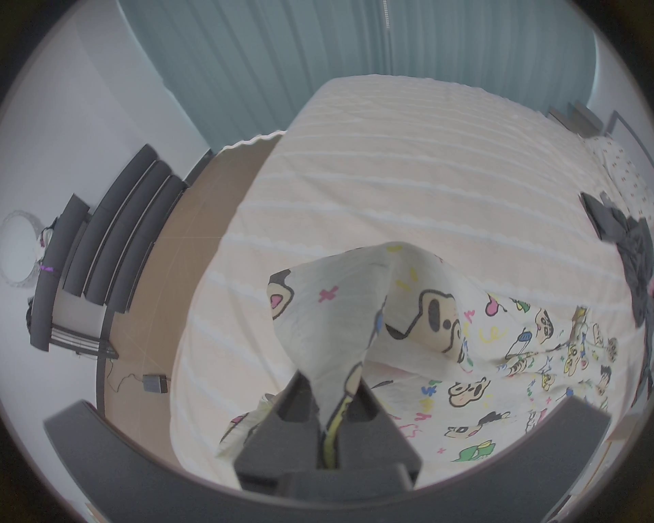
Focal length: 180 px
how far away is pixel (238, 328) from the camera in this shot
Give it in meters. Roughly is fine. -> 0.21
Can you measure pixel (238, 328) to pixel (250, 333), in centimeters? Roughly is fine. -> 2
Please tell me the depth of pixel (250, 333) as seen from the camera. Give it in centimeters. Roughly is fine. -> 21
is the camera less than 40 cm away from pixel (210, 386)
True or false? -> true
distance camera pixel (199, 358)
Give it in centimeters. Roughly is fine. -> 20
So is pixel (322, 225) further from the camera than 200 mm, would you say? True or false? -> true
